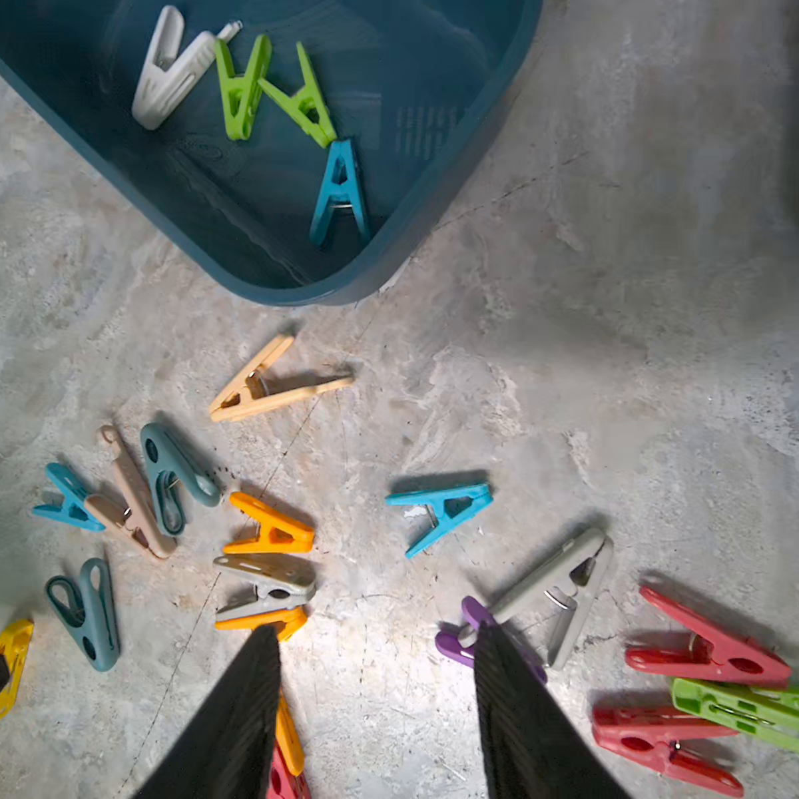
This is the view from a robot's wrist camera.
How far is the yellow clothespin at (244, 397) displaced sideways from the gripper fingers (centimetres)?
For the yellow clothespin at (244, 397): 6.2 cm left.
Is the green clothespin at (732, 706) less than 30 cm from where the fingers end? Answer yes or no.
Yes.
How far is it, along the gripper's heading, from the fingertips to the yellow clothespin at (244, 397) (centimetres)?
14.0 cm along the approach axis.
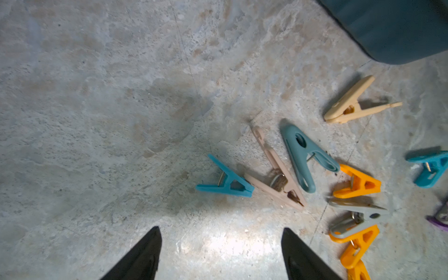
How far is the orange peg at (366, 185) displaced sideways from the gripper fingers (centimetres)?
For the orange peg at (366, 185): 14.4 cm right.
Is the blue clothespin at (232, 180) less than 9 cm from where the fingers end? Answer yes or no.
Yes.
How far is it, along the gripper's heading, from the fingertips to the orange peg at (366, 185) (centimetres)?
5.8 cm along the approach axis.
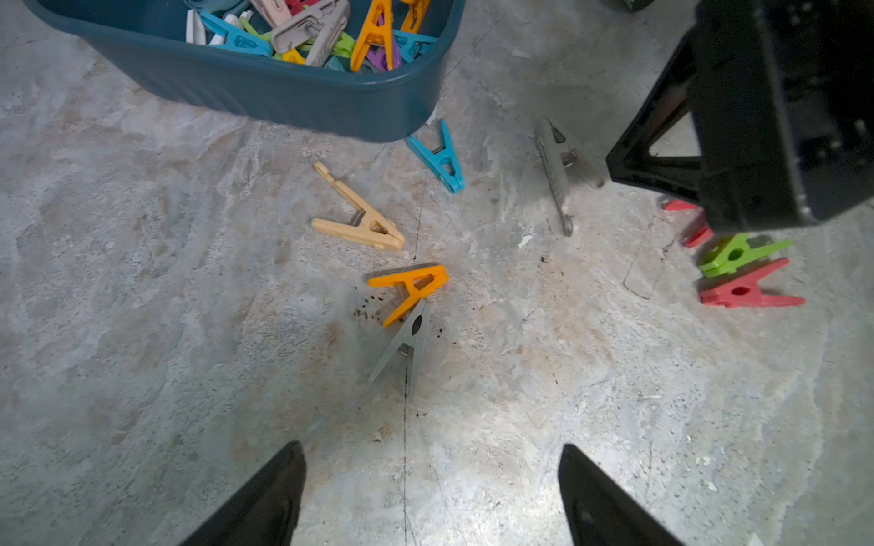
How far is the beige pin at (371, 230) displaced sideways from the gripper fingers (centimetres)?
For the beige pin at (371, 230): 3.8 cm left.
Is the blue pin at (444, 156) less than 10 cm from where the fingers end? Answer yes or no.
No.
How far is it, along the gripper's heading, from the fingertips to the grey clothespin at (414, 331) (centimetres)?
8.6 cm along the approach axis.
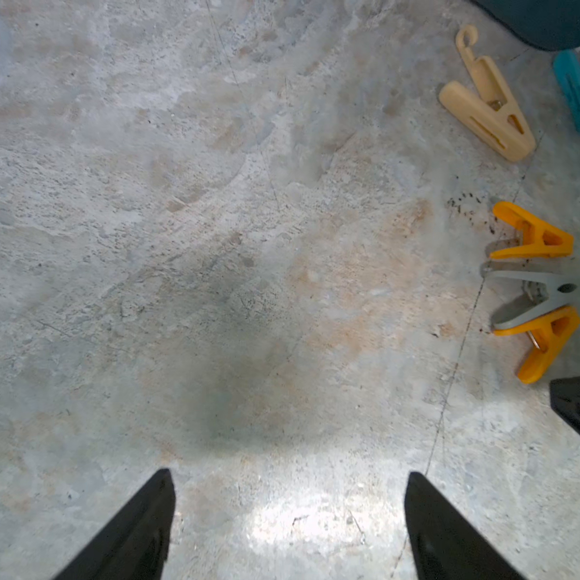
How far is the grey clothespin displaced sideways from the gripper fingers (centimetres)?
For the grey clothespin: 13.6 cm right.
How far is it, along the gripper's heading, from the fingertips to the grey clothespin (centimetres)?
9.1 cm along the approach axis.
